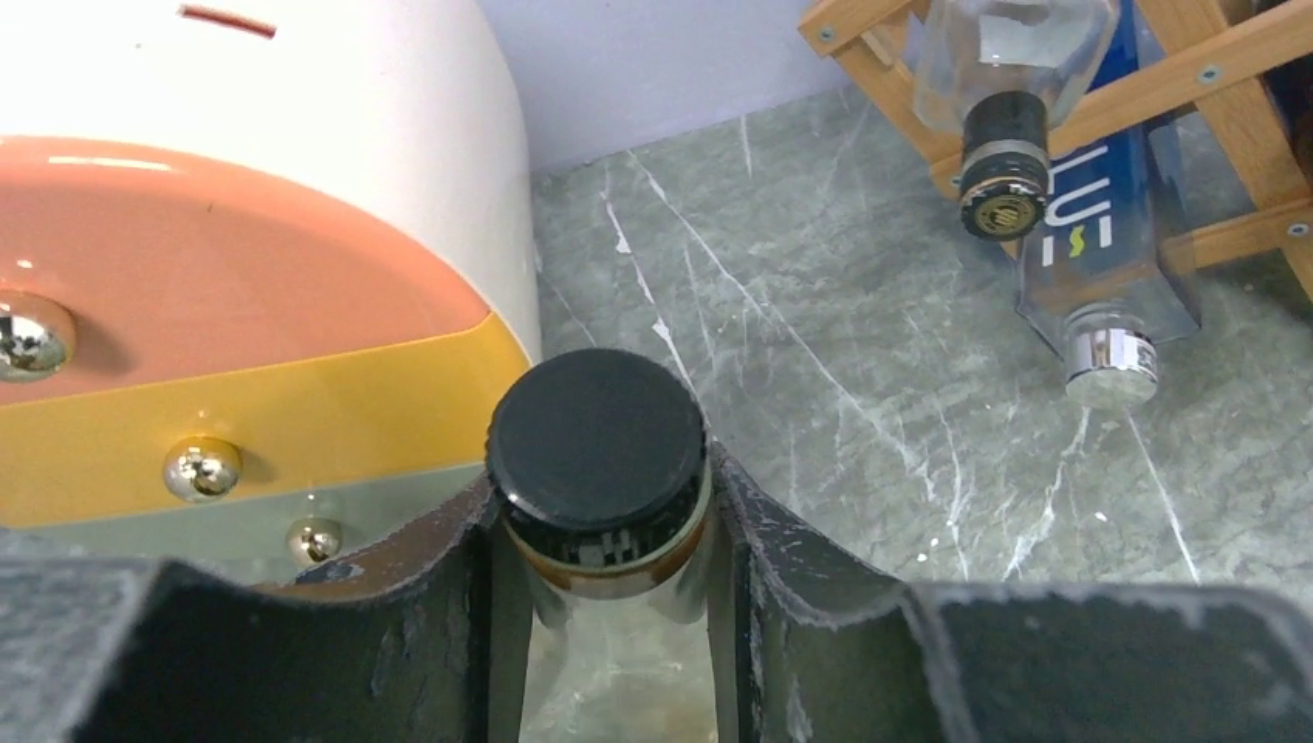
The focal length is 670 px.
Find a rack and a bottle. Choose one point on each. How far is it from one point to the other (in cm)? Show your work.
Rack: at (1223, 42), depth ≈ 25.9 cm
Bottle: at (1010, 58), depth ≈ 26.4 cm
Difference across the image ≈ 8.1 cm
Depth difference = 26.4 − 25.9 = 0.5 cm
Total distance = √(difference across the image² + depth difference²) = √(8.1² + 0.5²) = 8.1 cm
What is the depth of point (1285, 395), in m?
0.356
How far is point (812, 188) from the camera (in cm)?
46.3
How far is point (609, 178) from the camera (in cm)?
48.3
